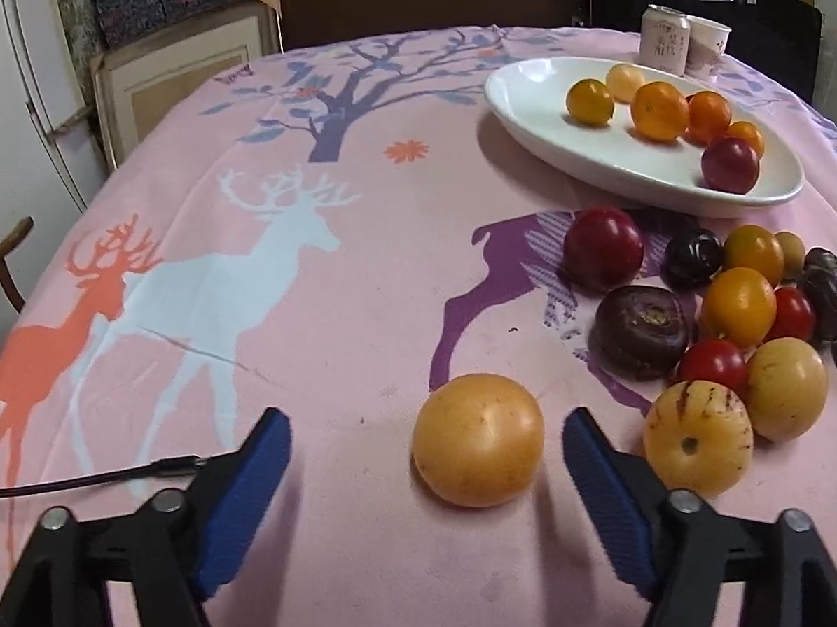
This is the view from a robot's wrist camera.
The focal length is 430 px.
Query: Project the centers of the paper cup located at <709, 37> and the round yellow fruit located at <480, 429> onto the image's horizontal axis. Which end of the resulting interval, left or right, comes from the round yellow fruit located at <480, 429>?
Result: left
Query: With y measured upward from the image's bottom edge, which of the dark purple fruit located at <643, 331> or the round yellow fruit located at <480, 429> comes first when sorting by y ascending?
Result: the round yellow fruit
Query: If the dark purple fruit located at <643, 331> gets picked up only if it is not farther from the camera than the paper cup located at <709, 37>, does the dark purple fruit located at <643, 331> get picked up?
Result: yes
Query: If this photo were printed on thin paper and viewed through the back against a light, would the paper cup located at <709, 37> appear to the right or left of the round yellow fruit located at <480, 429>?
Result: left
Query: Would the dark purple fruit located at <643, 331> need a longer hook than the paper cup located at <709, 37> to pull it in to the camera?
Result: no
